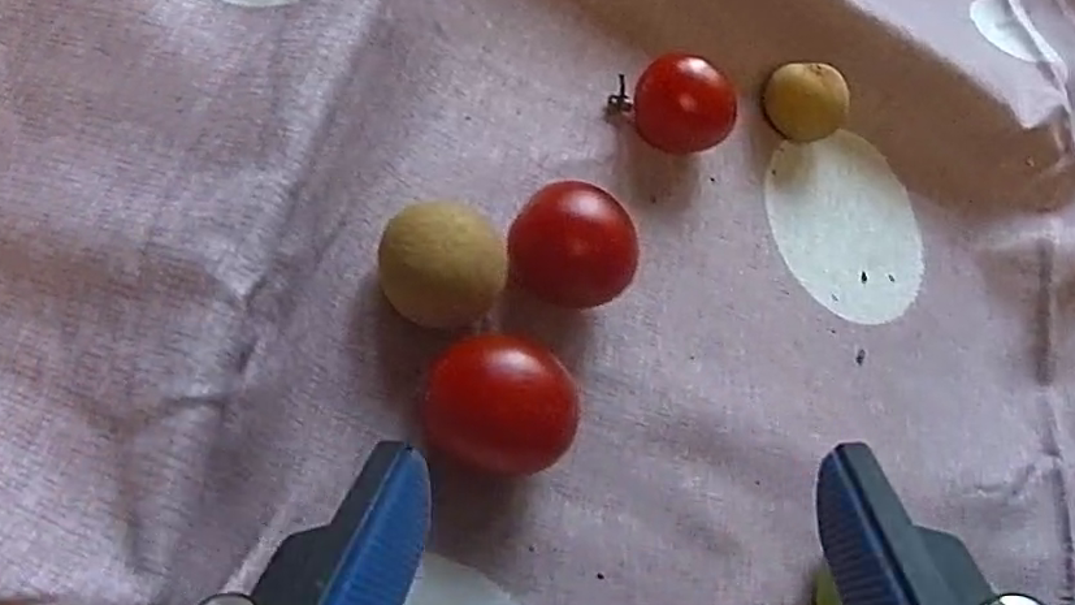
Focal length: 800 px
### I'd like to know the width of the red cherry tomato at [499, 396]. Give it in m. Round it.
0.03 m

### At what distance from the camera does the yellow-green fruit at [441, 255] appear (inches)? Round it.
6 in

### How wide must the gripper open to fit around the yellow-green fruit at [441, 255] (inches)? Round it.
1 in

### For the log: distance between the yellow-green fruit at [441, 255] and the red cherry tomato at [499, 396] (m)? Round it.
0.03 m

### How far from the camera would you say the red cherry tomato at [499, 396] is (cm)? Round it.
15 cm

